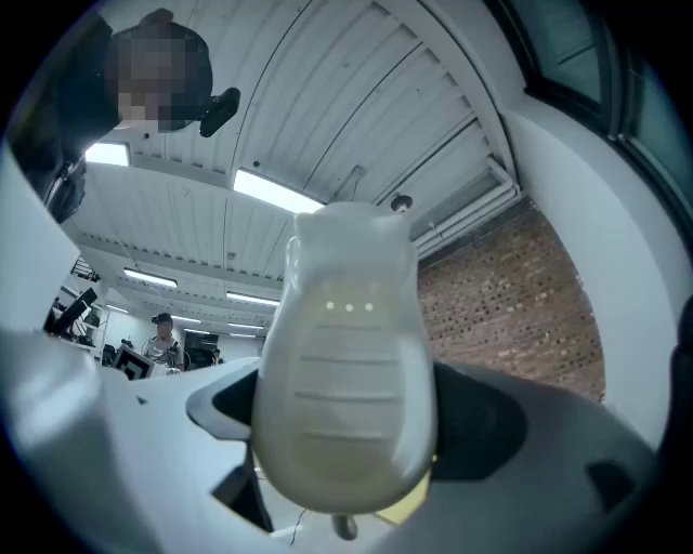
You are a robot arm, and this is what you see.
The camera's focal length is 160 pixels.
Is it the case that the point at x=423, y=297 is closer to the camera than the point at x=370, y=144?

Nope

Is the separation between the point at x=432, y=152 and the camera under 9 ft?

Yep

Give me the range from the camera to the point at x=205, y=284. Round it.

9 ft or so.

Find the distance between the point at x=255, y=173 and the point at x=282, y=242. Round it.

Just about 4 ft.

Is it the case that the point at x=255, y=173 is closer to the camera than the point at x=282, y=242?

Yep

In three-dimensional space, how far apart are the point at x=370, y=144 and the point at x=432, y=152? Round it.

2 ft or so.

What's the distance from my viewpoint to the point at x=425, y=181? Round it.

5 ft.

